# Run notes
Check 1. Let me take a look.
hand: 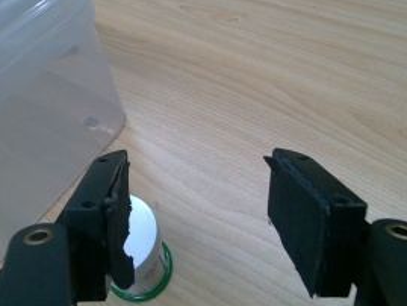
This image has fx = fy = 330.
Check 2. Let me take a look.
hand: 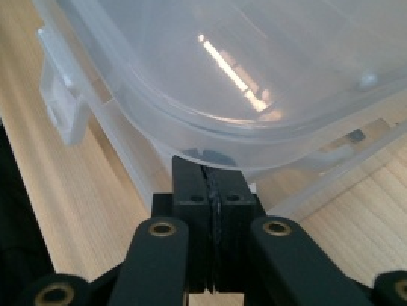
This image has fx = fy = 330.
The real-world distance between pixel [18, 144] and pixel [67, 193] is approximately 79 millimetres.
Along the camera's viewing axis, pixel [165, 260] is 62 millimetres out.
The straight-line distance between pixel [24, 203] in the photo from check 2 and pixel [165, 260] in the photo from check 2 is 310 millimetres.
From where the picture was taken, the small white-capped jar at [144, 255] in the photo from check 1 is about 140 millimetres away.
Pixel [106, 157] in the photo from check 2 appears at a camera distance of 279 millimetres.
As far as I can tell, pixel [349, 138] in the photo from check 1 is 234 millimetres from the camera.
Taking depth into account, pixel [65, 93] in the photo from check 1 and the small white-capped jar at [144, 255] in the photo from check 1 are 104 millimetres apart.
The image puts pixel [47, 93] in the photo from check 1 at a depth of 170 millimetres.
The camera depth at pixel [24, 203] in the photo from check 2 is 317 millimetres.
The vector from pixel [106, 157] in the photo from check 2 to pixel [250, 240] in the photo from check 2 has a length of 228 millimetres.
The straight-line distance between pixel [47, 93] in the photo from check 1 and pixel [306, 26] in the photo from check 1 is 238 millimetres.
